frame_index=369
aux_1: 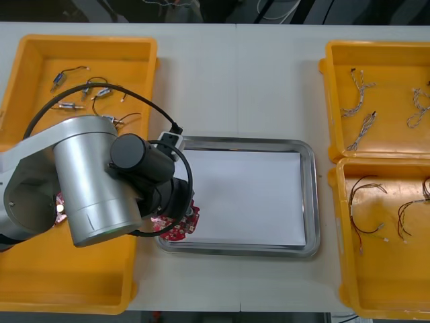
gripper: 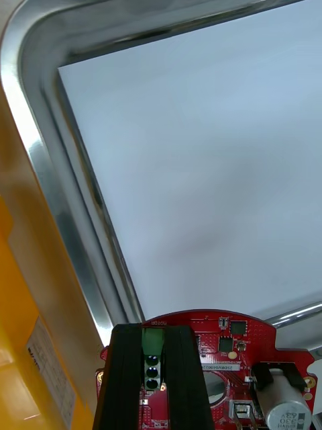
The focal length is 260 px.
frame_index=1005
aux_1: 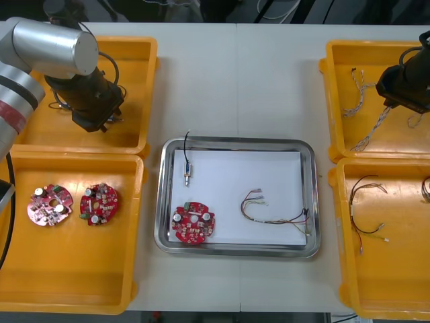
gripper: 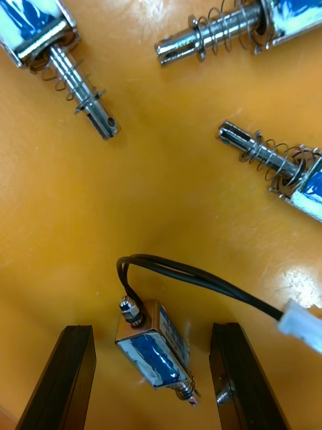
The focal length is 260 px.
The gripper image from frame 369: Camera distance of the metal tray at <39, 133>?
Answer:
13.2 cm
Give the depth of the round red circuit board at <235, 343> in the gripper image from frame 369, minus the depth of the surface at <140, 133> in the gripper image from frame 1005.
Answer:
3.8 cm
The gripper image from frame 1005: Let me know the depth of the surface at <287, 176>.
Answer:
7.1 cm
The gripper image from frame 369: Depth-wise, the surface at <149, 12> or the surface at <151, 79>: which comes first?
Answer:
the surface at <149, 12>
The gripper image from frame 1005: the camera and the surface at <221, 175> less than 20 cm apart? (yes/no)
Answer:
yes
